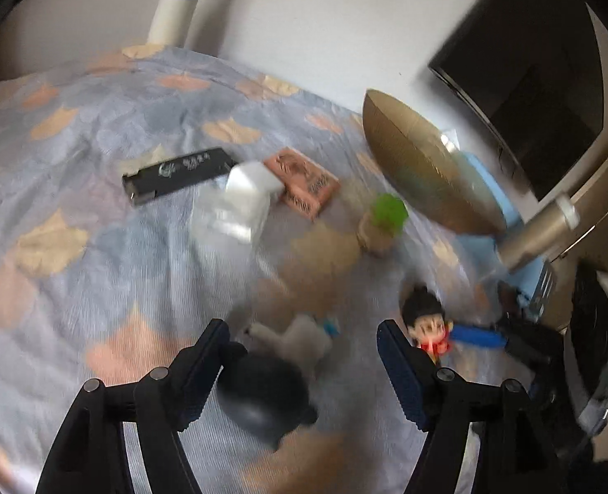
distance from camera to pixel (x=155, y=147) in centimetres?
roughly 16.3 cm
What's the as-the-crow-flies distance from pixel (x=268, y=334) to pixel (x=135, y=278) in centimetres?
roughly 7.6 cm
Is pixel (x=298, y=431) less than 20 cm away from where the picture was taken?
yes
